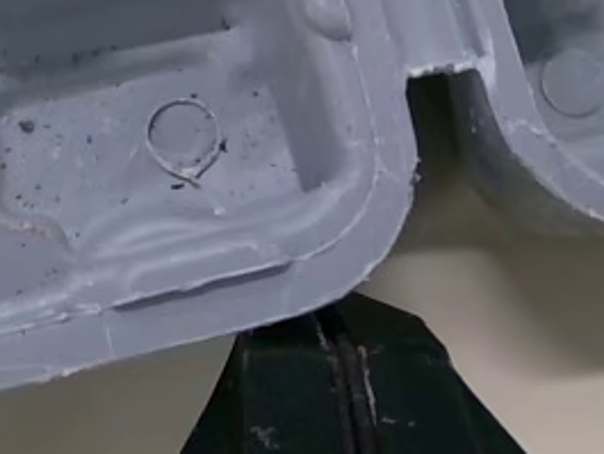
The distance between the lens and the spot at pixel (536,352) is 102 mm.
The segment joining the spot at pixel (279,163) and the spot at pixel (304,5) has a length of 18 mm.
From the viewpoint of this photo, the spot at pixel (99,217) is 96 mm away.
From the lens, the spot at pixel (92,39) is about 100 mm away.
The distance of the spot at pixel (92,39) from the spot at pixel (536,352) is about 61 mm.
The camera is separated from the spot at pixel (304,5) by 88 mm.
